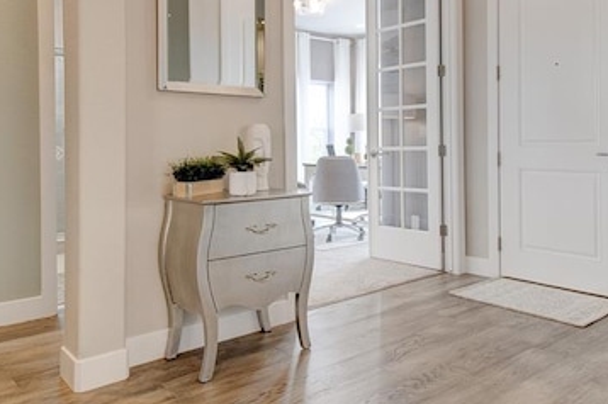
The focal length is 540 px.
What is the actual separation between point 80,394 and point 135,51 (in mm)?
1509

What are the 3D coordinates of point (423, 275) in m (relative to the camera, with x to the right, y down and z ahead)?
(0.93, 0.56, 4.19)

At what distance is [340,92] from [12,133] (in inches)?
268

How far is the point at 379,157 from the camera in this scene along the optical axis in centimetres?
475

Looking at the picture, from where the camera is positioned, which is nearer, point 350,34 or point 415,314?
point 415,314

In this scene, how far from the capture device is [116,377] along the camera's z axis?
8.18 ft

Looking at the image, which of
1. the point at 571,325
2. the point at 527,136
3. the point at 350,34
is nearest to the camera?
the point at 571,325

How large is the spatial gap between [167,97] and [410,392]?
1.75 metres

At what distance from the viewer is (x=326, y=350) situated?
2788 mm

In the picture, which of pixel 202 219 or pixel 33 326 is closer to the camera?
pixel 202 219

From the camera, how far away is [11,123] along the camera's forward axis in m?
3.33

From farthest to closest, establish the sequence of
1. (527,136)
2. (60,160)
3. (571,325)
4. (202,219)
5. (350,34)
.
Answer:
(350,34) > (60,160) > (527,136) > (571,325) > (202,219)

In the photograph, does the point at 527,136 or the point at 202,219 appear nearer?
the point at 202,219

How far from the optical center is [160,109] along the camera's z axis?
8.75 feet

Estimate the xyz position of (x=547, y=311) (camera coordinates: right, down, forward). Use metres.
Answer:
(1.48, 0.66, 3.25)

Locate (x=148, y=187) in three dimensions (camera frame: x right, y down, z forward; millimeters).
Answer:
(-733, -77, 2657)

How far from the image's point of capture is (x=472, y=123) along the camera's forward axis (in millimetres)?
4102

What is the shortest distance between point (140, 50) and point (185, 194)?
72cm

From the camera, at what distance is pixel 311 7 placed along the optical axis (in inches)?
251

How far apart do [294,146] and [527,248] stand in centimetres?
195

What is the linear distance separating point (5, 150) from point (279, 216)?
1815 millimetres

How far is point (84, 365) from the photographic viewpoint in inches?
95.0

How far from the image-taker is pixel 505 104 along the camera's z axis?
12.7 feet
